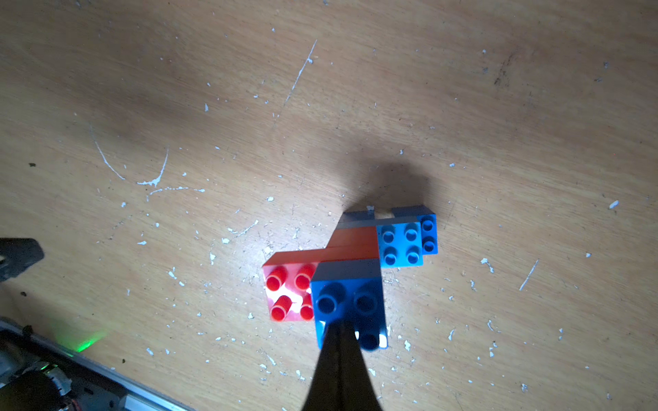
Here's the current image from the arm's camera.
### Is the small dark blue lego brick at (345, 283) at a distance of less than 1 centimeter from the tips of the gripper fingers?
no

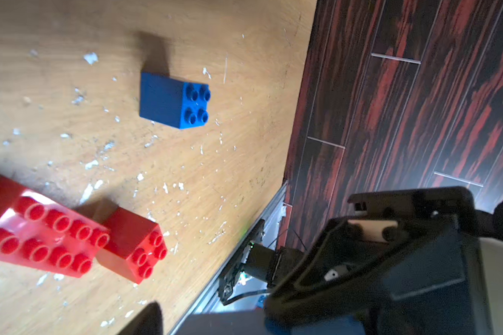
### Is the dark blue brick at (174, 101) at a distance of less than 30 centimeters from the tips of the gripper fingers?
yes

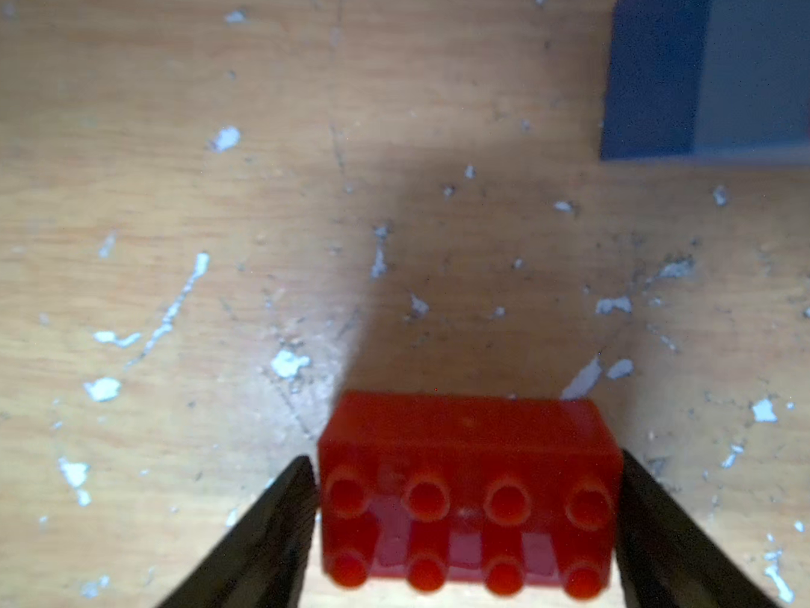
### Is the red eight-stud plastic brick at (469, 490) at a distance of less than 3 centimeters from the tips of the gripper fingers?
yes

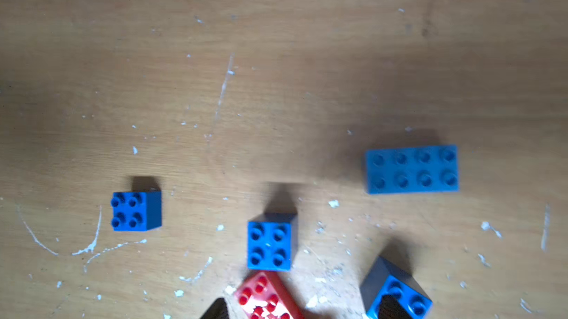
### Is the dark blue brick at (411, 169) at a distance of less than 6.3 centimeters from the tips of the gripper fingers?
no

